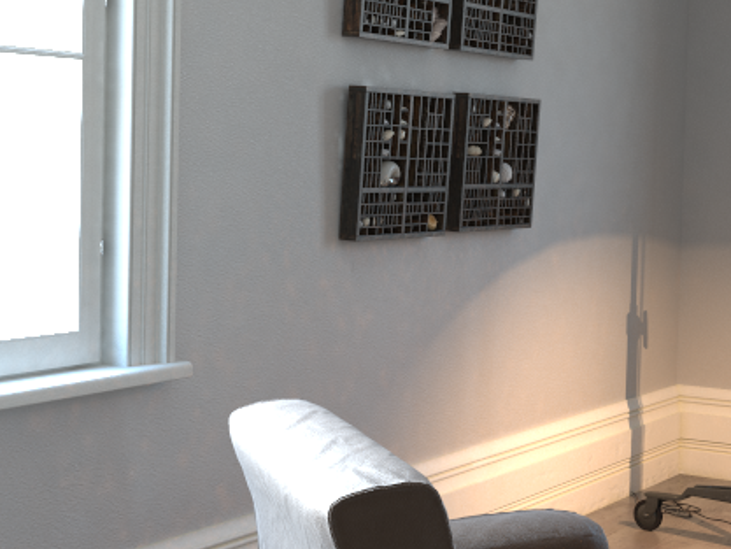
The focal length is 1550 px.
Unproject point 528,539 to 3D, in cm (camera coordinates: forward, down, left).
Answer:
(303, 51, -32)

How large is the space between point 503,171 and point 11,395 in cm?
209

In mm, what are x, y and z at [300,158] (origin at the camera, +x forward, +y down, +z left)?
(4008, -298, 166)

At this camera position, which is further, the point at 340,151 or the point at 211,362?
the point at 340,151

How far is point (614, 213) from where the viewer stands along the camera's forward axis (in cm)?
566

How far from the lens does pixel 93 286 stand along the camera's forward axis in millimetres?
3461

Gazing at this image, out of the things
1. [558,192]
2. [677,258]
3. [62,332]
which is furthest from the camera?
[677,258]

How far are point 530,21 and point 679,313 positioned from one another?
1806 millimetres

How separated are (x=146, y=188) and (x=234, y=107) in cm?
38

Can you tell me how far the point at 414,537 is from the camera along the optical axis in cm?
227

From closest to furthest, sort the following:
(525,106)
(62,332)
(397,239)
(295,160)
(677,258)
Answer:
(62,332)
(295,160)
(397,239)
(525,106)
(677,258)

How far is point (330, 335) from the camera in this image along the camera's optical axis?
4176 mm

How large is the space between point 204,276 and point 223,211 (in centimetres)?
17

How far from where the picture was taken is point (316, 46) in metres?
4.04

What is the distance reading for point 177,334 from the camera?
12.0 ft

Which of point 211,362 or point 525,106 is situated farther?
point 525,106

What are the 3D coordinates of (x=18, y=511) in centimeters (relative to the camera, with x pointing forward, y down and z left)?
(327, 49, 71)

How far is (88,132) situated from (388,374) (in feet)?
4.44

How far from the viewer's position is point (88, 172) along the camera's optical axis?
11.2ft

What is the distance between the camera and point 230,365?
3.82m

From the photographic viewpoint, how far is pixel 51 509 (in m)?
3.35

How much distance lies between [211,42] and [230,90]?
0.13m

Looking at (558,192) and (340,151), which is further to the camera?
(558,192)
